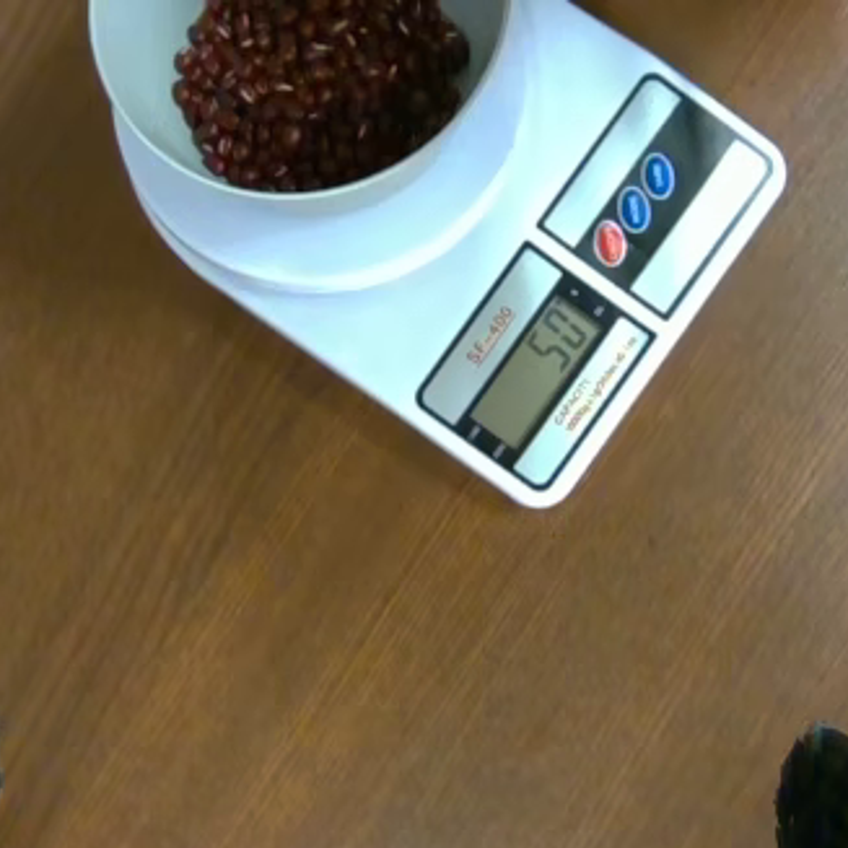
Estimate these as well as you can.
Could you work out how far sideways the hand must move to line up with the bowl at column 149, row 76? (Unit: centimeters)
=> left: 7.9 cm
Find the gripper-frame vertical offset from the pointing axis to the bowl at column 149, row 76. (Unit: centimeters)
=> up: 6.7 cm
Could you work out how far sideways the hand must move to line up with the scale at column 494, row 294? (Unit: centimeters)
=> right: 3.2 cm
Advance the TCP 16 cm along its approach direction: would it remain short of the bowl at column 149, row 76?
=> yes
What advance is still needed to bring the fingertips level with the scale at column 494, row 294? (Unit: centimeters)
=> approx. 21.5 cm
